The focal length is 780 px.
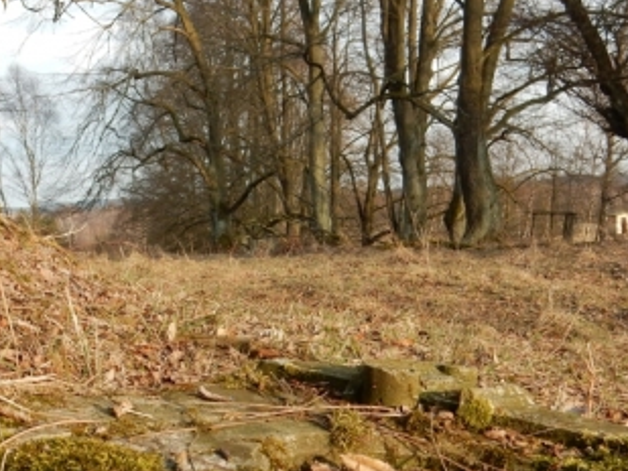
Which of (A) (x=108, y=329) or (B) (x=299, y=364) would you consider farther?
(A) (x=108, y=329)

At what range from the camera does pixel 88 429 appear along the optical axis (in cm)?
211

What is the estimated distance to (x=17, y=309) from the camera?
13.7ft

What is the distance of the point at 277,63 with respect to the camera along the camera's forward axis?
2116 centimetres

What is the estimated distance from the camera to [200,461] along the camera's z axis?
1984mm

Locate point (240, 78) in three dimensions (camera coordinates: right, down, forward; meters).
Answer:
(-2.39, -4.92, 25.22)

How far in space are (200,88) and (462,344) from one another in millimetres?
18346

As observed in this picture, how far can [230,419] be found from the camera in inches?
95.1

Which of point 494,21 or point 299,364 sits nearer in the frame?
point 299,364

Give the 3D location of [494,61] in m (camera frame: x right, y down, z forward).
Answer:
(3.56, -3.44, 17.02)

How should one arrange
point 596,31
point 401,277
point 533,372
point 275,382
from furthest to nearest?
point 596,31, point 401,277, point 533,372, point 275,382

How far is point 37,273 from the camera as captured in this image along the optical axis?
504 centimetres

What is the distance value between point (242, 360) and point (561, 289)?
6133 millimetres

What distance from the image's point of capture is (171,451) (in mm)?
2023

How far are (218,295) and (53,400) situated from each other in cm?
572

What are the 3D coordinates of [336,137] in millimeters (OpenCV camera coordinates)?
(599, -3002, 25095)

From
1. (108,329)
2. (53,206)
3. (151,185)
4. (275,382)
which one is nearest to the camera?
(275,382)

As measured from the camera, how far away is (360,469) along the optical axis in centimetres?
204

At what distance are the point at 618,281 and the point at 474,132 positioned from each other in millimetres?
6489

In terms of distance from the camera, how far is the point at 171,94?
81.8ft

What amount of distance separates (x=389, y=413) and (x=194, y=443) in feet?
2.39

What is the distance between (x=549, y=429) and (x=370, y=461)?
0.70 meters

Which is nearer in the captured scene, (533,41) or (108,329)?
(108,329)
